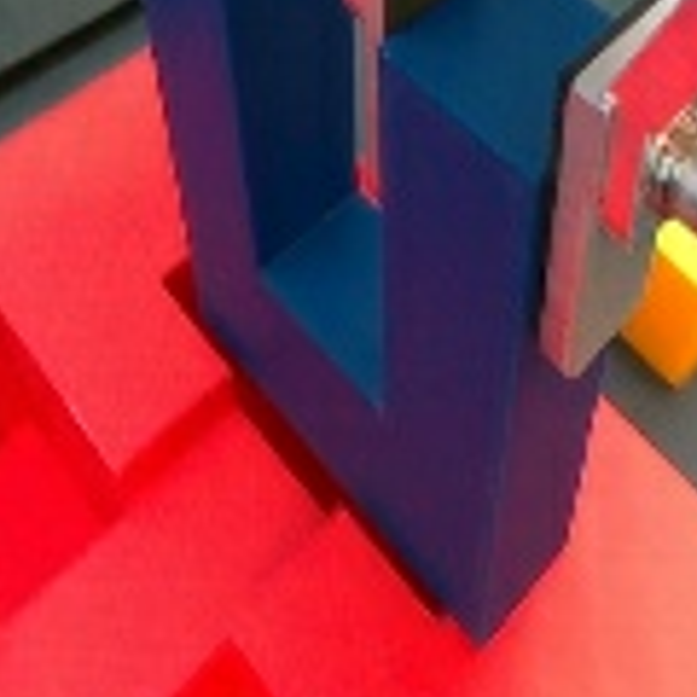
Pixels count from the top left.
Estimate the real-world distance between the surface at column 415, row 659 and the surface at column 299, row 514.
(A) 9 cm (B) 4 cm (C) 18 cm (D) 38 cm
Answer: B
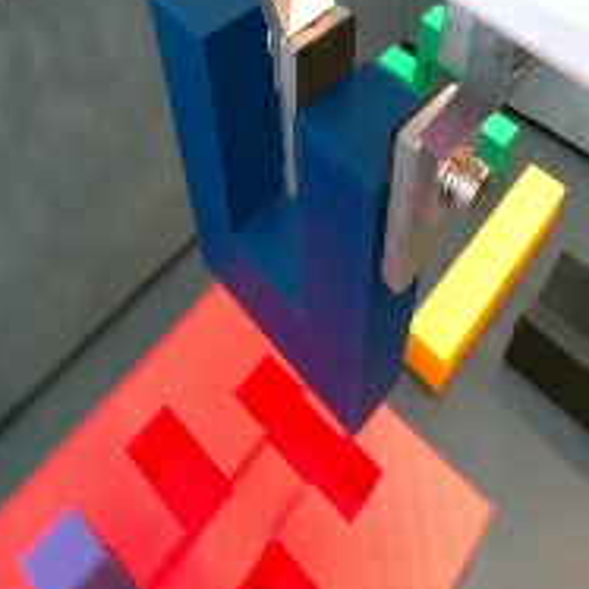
Estimate the real-world distance between the surface at column 26, row 187 and the surface at column 206, row 200.
(A) 26 cm (B) 10 cm (C) 6 cm (D) 16 cm
Answer: A
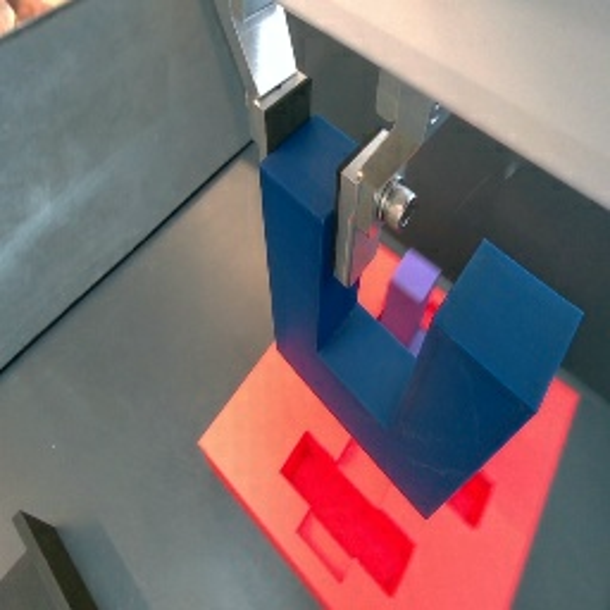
Estimate the real-world distance between the surface at column 86, row 29 and the surface at column 520, row 363.
(A) 52 cm (B) 33 cm
Answer: A
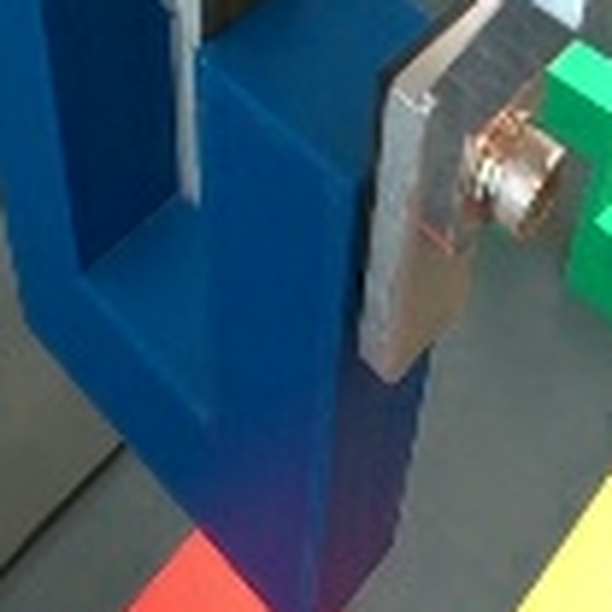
Estimate the real-world distance between the surface at column 485, row 561 and the surface at column 579, row 544.
(A) 5 cm (B) 3 cm (C) 10 cm
Answer: A
